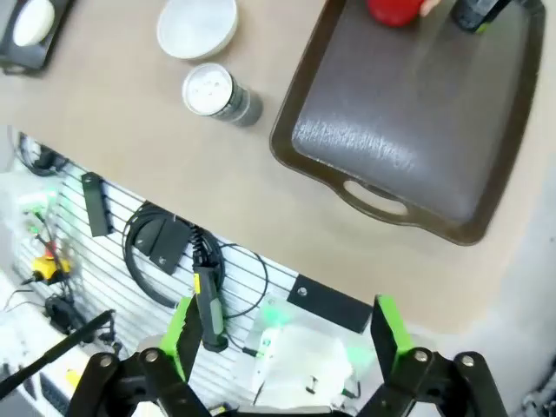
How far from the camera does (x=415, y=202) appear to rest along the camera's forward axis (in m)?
0.362

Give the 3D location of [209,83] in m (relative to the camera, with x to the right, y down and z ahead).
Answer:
(-0.066, -0.126, 0.279)

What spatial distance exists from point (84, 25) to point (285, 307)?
658 mm

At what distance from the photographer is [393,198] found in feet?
1.203

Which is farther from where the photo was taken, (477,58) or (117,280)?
(117,280)

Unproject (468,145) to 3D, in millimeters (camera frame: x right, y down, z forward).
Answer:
(235, -87, 336)

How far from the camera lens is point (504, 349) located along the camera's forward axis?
1.214m

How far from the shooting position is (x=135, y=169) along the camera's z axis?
44.2cm

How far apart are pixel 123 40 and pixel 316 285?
1.754 feet

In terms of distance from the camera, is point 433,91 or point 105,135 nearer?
point 433,91

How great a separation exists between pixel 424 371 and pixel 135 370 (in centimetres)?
9.4

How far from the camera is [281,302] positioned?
57.4cm

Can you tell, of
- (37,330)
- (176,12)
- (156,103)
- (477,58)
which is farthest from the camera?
(37,330)

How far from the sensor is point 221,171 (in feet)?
1.352

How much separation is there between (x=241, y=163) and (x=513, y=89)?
382 mm

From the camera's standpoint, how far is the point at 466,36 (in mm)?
309

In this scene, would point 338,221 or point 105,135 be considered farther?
point 105,135

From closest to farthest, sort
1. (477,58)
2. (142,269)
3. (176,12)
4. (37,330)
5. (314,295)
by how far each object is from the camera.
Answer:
(477,58)
(176,12)
(314,295)
(142,269)
(37,330)

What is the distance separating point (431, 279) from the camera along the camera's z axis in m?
0.375

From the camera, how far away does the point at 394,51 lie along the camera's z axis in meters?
0.335

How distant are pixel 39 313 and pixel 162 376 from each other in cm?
93.3

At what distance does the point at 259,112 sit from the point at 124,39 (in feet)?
0.911

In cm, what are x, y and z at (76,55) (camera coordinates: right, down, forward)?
(-36.9, -29.3, 43.9)
